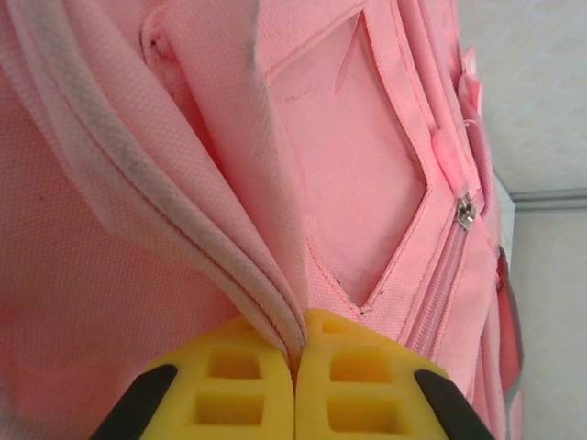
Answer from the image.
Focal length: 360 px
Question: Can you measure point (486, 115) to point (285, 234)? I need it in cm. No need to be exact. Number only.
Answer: 49

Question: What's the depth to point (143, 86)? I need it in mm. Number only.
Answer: 62

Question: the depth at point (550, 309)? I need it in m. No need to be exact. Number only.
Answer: 0.61

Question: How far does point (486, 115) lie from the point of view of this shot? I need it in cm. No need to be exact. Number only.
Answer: 48

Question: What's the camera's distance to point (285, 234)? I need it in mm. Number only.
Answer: 82

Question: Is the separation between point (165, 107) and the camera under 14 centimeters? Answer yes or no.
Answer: Yes

